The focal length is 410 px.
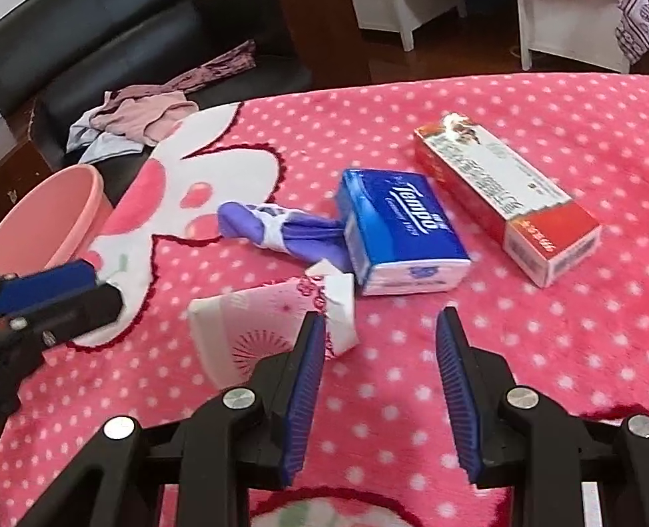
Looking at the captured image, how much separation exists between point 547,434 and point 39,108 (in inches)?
45.34

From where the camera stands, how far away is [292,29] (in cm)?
75.7

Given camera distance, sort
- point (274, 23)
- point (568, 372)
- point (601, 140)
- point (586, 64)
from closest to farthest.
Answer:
1. point (568, 372)
2. point (601, 140)
3. point (274, 23)
4. point (586, 64)

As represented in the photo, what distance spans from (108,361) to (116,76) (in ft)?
3.31

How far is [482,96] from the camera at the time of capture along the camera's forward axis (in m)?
0.29

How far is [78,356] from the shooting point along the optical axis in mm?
264

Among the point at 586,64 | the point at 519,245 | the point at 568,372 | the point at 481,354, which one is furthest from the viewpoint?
the point at 586,64

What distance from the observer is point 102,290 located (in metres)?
0.16

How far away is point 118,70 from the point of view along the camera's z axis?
961 mm

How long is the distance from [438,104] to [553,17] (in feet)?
3.57

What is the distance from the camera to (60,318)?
0.14 m

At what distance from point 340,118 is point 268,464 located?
0.31 m

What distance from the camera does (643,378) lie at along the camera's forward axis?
0.14 m

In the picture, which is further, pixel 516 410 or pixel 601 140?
pixel 601 140

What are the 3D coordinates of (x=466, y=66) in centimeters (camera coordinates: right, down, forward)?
(50.8, -71.6, 130.8)

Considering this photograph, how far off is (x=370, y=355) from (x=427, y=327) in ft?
0.11

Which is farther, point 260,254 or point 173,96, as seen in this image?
point 173,96

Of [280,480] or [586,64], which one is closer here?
[280,480]

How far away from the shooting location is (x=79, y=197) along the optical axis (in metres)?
0.44

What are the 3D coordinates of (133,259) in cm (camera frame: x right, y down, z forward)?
(-16.0, 0.0, 31.7)

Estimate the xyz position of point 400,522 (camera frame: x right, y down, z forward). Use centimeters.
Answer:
(2.8, 11.2, 14.8)

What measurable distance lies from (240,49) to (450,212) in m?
0.89

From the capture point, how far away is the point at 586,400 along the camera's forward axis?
151 millimetres
